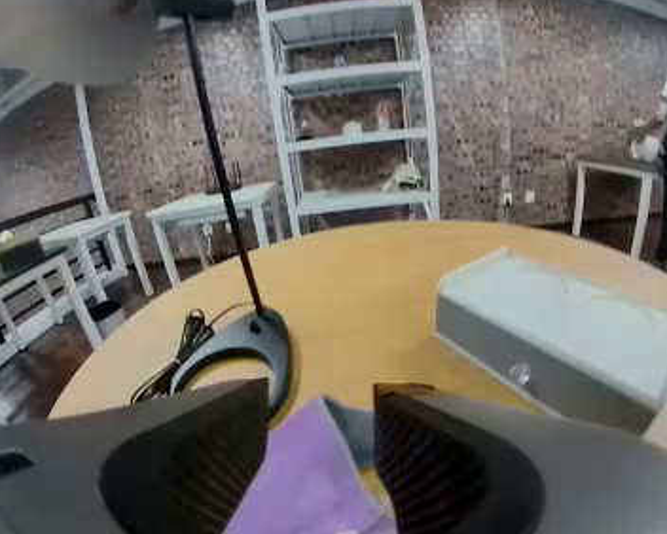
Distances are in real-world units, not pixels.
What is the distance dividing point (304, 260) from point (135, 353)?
1.250 feet

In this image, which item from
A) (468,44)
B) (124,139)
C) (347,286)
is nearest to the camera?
(347,286)

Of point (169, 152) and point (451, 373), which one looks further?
point (169, 152)

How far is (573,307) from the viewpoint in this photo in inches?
8.88

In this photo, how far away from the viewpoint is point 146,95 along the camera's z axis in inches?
81.51

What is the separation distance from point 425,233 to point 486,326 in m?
0.46

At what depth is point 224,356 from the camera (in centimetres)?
35.5

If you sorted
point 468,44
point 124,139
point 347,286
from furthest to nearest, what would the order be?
point 124,139 → point 468,44 → point 347,286

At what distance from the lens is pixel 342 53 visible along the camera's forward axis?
6.261 ft

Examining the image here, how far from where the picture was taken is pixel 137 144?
7.419 ft

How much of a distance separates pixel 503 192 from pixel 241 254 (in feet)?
8.61

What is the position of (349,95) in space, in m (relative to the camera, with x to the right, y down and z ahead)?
(0.140, -1.374, 2.048)

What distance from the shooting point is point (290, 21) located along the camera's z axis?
1.41 m

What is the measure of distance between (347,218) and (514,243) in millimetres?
1978

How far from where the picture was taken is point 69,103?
81.12 inches

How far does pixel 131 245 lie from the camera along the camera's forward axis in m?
2.00

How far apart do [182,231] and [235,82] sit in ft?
4.92

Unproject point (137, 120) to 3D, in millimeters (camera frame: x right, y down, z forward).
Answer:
(-1878, -1377, 2162)

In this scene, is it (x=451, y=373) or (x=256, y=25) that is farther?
(x=256, y=25)

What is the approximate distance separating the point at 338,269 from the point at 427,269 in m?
0.17

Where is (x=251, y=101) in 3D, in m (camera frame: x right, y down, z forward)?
(-0.692, -1.392, 2.103)

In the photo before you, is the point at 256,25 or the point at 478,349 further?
the point at 256,25

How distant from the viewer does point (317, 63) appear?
1.95 meters
